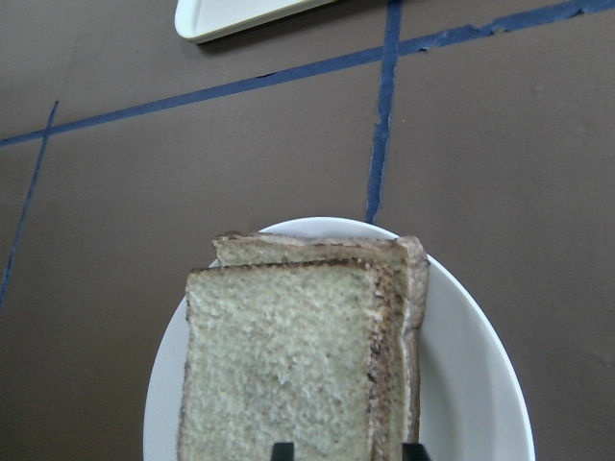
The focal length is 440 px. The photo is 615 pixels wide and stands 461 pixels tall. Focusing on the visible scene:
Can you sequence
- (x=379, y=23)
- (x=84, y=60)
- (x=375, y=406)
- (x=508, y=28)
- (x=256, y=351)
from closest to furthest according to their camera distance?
(x=375, y=406)
(x=256, y=351)
(x=508, y=28)
(x=379, y=23)
(x=84, y=60)

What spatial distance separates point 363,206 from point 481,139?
0.231ft

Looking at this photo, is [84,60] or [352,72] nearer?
[352,72]

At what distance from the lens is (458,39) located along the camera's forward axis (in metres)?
0.247

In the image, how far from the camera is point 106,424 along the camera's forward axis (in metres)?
0.320

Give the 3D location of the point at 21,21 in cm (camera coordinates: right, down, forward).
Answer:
(-40.6, -29.4, 62.4)

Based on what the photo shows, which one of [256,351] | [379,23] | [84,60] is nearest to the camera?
[256,351]

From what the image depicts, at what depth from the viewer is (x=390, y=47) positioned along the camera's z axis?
0.270 meters

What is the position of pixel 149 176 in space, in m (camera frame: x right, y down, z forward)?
(-0.132, -0.044, 0.369)

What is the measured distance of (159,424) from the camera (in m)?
0.247

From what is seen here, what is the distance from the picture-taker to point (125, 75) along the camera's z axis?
16.96 inches

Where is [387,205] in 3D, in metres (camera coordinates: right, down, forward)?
(0.043, -0.013, 0.244)

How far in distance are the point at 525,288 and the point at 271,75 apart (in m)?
0.221

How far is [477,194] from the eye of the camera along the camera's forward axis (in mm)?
219

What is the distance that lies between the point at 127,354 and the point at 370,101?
248mm

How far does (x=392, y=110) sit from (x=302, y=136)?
0.062 m

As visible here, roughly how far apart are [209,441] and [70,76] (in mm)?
456

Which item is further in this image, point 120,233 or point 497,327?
point 120,233

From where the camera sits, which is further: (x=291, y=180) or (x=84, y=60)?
(x=84, y=60)

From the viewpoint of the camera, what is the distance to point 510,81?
22.5 cm

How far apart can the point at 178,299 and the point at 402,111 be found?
0.642 ft

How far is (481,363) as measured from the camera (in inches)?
6.76

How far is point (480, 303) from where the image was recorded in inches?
8.09
